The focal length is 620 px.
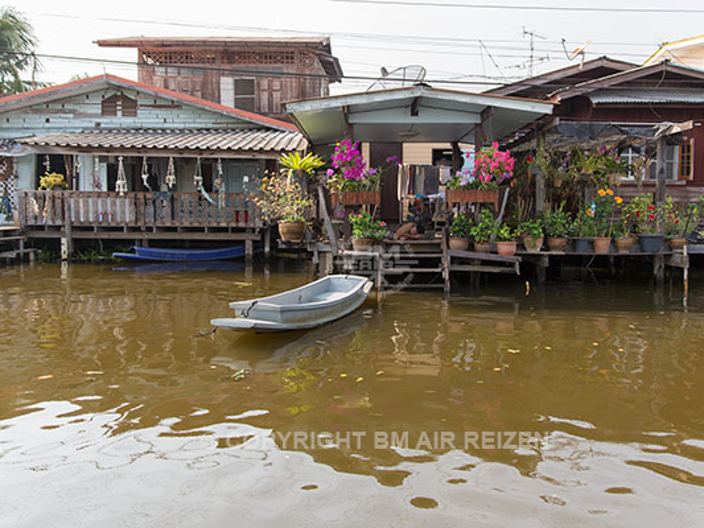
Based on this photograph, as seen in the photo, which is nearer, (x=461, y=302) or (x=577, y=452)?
(x=577, y=452)

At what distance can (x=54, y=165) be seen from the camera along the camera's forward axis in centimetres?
2058

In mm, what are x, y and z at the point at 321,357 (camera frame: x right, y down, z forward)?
(-360, 1112, 7456)

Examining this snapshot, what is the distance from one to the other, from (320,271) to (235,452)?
33.6 feet

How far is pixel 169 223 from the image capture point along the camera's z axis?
1750 cm

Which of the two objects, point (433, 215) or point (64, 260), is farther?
point (64, 260)

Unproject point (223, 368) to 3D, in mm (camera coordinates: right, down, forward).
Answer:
(-1408, 1157, 6921)

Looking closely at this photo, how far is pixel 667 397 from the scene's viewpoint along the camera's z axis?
19.1 ft

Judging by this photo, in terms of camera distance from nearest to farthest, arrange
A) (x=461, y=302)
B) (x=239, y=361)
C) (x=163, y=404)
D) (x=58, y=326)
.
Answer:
(x=163, y=404), (x=239, y=361), (x=58, y=326), (x=461, y=302)

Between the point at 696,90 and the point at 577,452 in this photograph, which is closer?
the point at 577,452

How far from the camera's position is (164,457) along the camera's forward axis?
4.66m

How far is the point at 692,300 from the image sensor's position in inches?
456

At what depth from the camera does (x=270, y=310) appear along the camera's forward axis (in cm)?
775

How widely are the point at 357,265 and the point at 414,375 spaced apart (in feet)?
19.0

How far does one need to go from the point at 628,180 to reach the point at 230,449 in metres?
15.9

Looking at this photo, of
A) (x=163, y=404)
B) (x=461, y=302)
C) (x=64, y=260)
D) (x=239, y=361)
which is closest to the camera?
(x=163, y=404)

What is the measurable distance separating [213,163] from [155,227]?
310 cm

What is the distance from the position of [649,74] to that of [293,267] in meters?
10.9

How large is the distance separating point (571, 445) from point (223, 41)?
21434 mm

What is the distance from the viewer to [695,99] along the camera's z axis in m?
16.2

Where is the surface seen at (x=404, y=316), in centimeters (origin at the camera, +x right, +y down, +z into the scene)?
(85, 84, 997)

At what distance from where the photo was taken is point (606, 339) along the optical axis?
27.2 ft

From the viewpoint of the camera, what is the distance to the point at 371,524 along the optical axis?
3742mm
